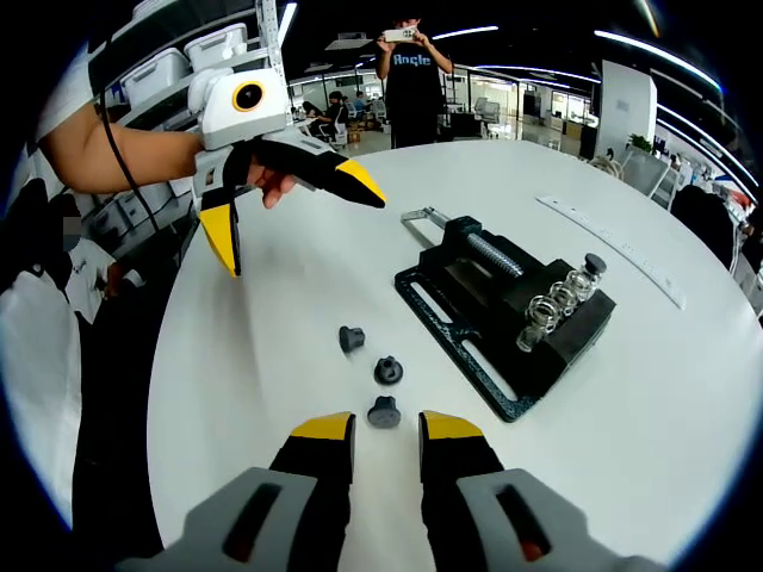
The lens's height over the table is 15 cm.
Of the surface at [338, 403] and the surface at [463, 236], the surface at [338, 403] is lower.
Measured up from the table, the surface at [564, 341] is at 4 cm.
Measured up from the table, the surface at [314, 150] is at 11 cm.
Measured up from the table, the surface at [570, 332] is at 5 cm.
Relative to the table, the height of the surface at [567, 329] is 5 cm.
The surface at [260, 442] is 0 cm above the table.
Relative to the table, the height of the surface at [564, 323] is 5 cm.
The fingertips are 2 cm off the table.
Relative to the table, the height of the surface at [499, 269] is 3 cm.
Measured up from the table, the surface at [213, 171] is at 13 cm.
